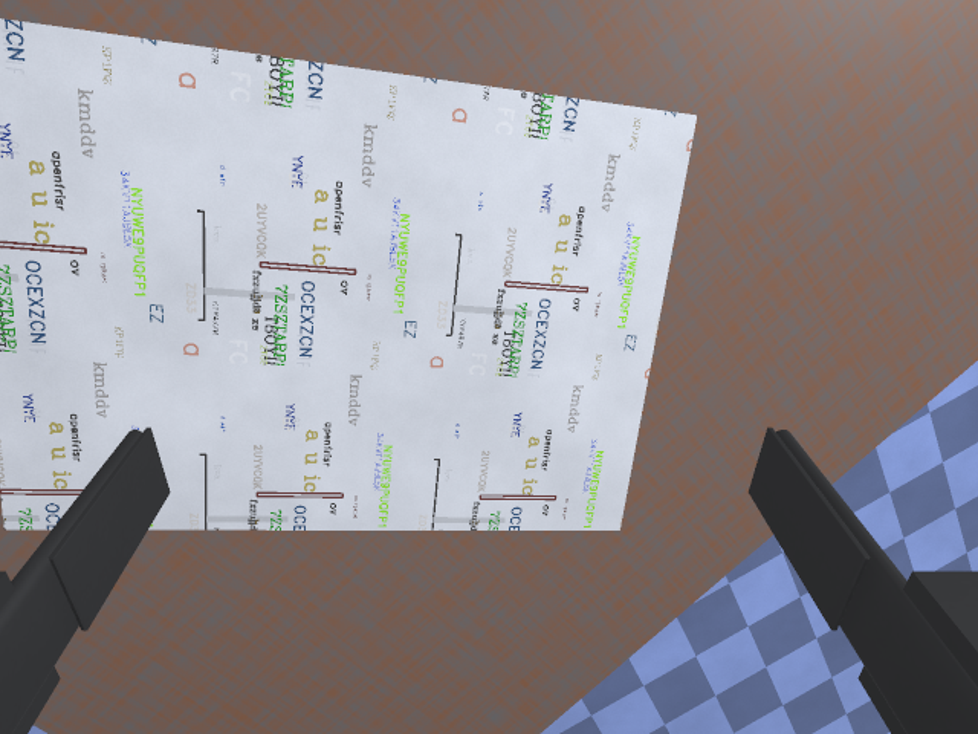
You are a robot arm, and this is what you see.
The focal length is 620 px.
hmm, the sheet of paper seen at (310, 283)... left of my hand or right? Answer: Left!
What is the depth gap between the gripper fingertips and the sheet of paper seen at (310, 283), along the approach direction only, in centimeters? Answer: About 17.0 cm, forward only.
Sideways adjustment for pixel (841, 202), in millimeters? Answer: From here, 187 mm right.
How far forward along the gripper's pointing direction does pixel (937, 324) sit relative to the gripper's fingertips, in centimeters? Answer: It's 21.6 cm.
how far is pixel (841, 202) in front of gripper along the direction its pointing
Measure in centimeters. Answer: Around 22.0 cm forward.
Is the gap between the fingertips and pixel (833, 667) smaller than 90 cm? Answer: Yes.
